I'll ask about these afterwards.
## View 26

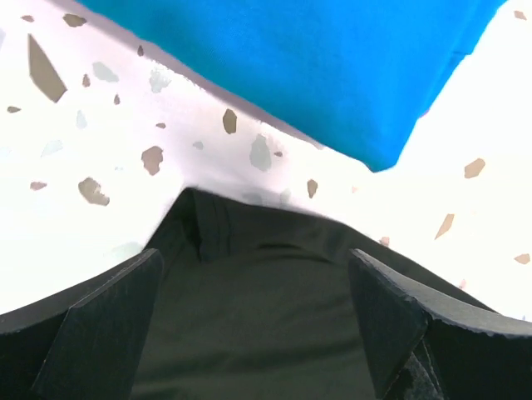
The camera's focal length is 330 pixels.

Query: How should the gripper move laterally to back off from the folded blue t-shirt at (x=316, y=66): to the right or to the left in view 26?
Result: left
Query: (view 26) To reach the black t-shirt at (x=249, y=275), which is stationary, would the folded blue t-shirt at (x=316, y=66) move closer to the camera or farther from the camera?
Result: farther
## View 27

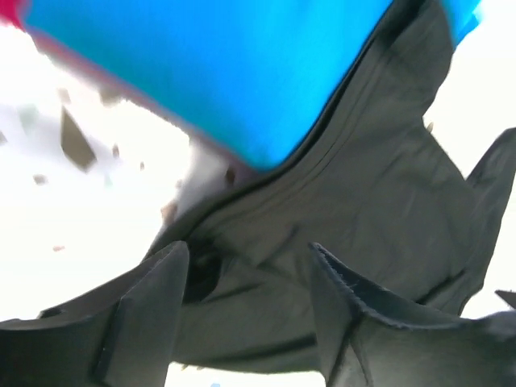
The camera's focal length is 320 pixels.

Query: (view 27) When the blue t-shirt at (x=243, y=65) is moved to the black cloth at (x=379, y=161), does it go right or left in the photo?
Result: right
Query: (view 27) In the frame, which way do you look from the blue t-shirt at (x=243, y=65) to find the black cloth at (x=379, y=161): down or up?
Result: down
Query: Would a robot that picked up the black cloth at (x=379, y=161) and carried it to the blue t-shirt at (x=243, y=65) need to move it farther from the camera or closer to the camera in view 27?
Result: closer
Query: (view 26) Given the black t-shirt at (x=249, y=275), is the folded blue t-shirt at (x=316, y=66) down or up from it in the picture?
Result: up
